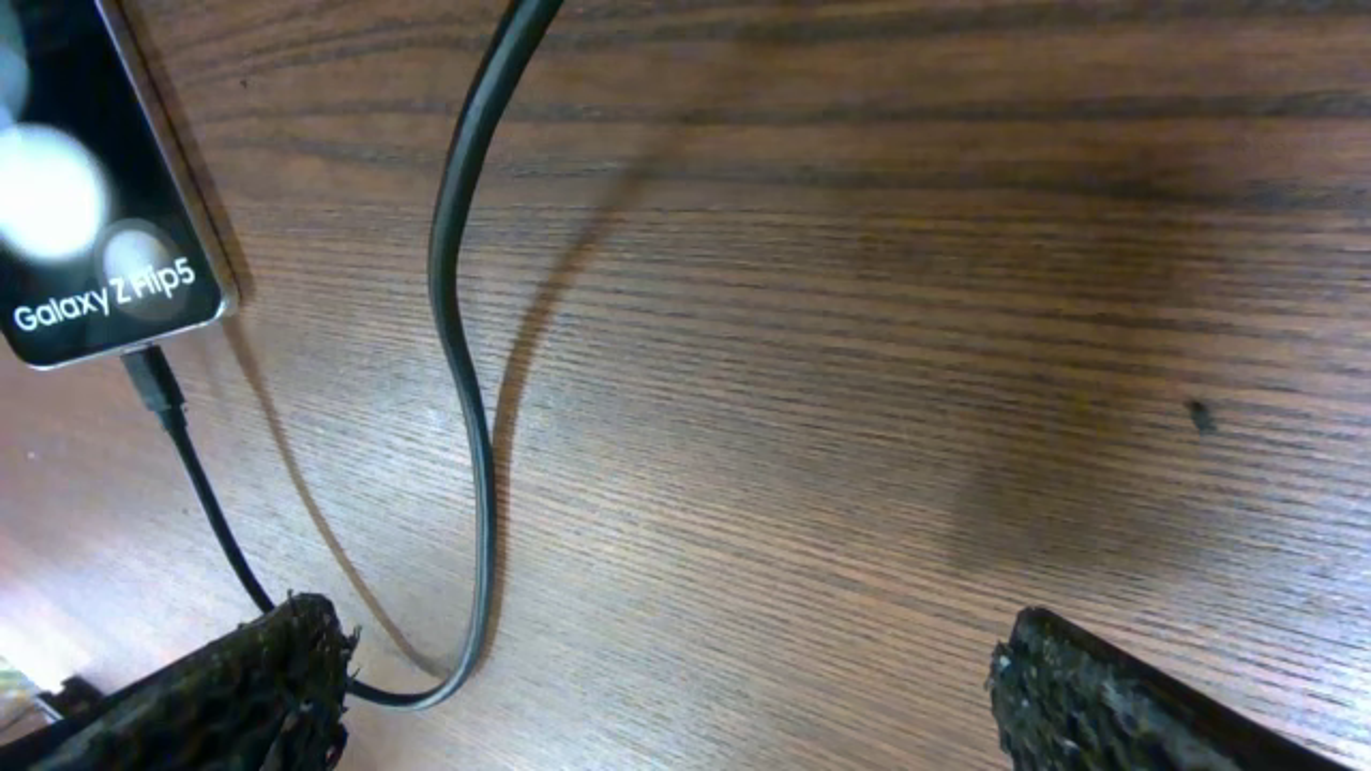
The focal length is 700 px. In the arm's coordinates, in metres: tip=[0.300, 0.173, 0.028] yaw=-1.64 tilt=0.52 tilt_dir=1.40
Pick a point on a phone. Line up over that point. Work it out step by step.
Phone: pixel (116, 277)
Going straight down, the gripper lands at: (784, 509)
Gap right in the image ≈ -0.190 m
Gap up in the image ≈ 0.024 m
Image right, in the arm's axes = (cos(yaw), sin(yaw)) = (cos(-1.64), sin(-1.64)) = (-0.069, -0.998)
Image up, in the arm's axes = (-sin(yaw), cos(yaw)) = (0.998, -0.069)
Move = gap right × image right + gap up × image up = -0.190 × (-0.069, -0.998) + 0.024 × (0.998, -0.069) = (0.037, 0.188) m
Goal = tip + move = (0.300, 0.173) + (0.037, 0.188) = (0.337, 0.361) m
Distance to move = √(0.037² + 0.188²) = 0.192 m
Lined up already (within 0.02 m)? 0.192 ≥ 0.02, so no
